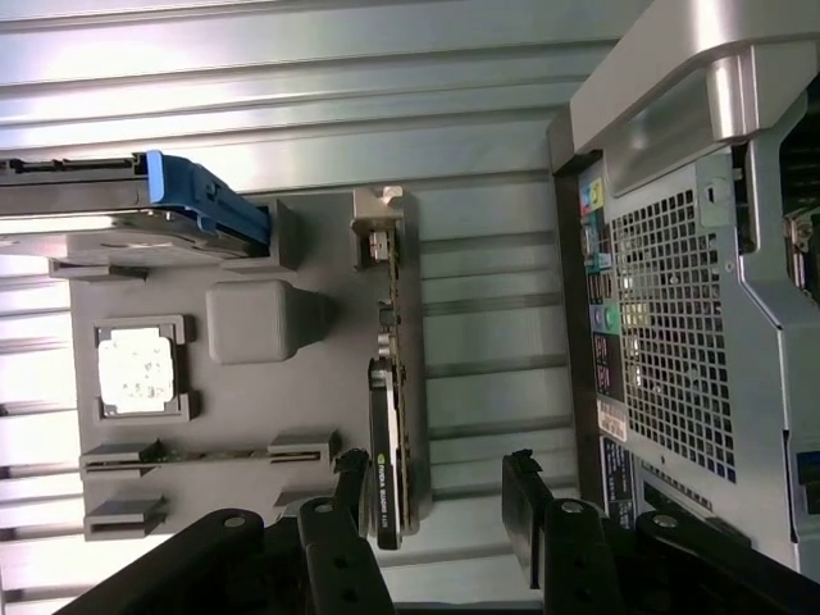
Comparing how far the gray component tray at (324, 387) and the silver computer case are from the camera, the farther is the gray component tray.
